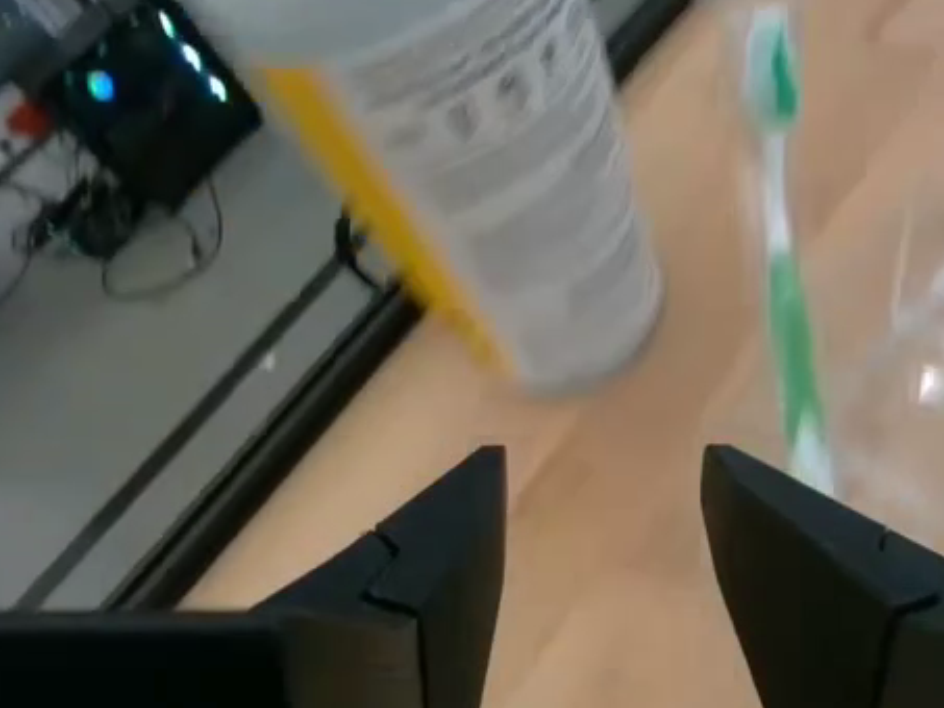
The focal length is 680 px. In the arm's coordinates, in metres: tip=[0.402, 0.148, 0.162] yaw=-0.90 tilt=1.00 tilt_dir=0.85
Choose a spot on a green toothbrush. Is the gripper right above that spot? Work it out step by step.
Green toothbrush: at (772, 63)
Where the gripper would land: (698, 662)
Offset right in the picture ≈ 0.049 m
Offset up in the picture ≈ 0.110 m
Picture right, in the arm's axes = (cos(yaw), sin(yaw)) = (cos(-0.90), sin(-0.90)) = (0.622, -0.783)
Picture up, in the arm's axes = (-sin(yaw), cos(yaw)) = (0.783, 0.622)
Move = offset right × picture right + offset up × picture up = 0.049 × (0.622, -0.783) + 0.110 × (0.783, 0.622) = (0.117, 0.030) m
Target = tip + move = (0.402, 0.148) + (0.117, 0.030) = (0.519, 0.178) m
Length of the move = √(0.117² + 0.030²) = 0.121 m
Lined up (within 0.02 m)? 0.121 ≥ 0.02, so no
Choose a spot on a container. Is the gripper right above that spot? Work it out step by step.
Container: at (430, 71)
Where the gripper would land: (698, 662)
Offset right in the picture ≈ -0.035 m
Offset up in the picture ≈ 0.111 m
Picture right, in the arm's axes = (cos(yaw), sin(yaw)) = (cos(-0.90), sin(-0.90)) = (0.622, -0.783)
Picture up, in the arm's axes = (-sin(yaw), cos(yaw)) = (0.783, 0.622)
Move = offset right × picture right + offset up × picture up = -0.035 × (0.622, -0.783) + 0.111 × (0.783, 0.622) = (0.065, 0.096) m
Target = tip + move = (0.402, 0.148) + (0.065, 0.096) = (0.467, 0.244) m
Length of the move = √(0.065² + 0.096²) = 0.116 m
Lined up (within 0.02 m)? 0.116 ≥ 0.02, so no
